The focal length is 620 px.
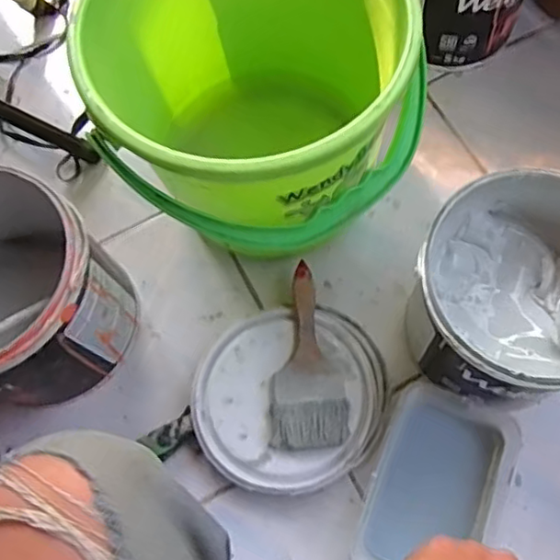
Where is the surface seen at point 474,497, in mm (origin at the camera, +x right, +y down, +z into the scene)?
(181, 202, 574)

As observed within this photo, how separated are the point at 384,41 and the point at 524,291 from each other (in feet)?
0.86

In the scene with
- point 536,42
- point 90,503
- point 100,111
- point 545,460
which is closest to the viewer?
point 90,503

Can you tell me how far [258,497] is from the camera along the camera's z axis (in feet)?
1.98

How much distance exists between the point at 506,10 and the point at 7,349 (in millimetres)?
611

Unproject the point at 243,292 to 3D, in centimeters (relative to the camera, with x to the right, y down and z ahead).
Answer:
(-3.9, 1.3, 67.6)

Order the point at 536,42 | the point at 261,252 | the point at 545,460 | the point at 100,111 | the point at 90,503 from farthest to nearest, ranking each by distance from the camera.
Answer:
the point at 536,42 → the point at 261,252 → the point at 545,460 → the point at 100,111 → the point at 90,503

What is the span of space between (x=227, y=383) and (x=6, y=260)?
26.9 cm

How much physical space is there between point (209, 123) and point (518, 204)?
372 mm

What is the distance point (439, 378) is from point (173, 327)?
0.28m

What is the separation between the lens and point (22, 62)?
2.667ft

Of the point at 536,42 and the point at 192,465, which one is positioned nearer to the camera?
the point at 192,465

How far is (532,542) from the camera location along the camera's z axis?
57.3 centimetres

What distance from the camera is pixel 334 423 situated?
0.58m

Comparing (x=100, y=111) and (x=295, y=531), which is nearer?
(x=100, y=111)

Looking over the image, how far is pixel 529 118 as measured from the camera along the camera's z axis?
2.394ft

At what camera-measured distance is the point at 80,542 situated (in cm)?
30.8

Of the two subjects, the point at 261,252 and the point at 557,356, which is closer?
the point at 557,356

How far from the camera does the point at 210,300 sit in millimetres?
679

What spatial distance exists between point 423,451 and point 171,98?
453 mm

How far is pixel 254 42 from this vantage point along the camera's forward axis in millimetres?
685

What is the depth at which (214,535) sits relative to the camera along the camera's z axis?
1.186 ft

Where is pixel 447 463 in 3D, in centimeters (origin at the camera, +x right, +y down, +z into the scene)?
(15.7, 17.2, 58.1)
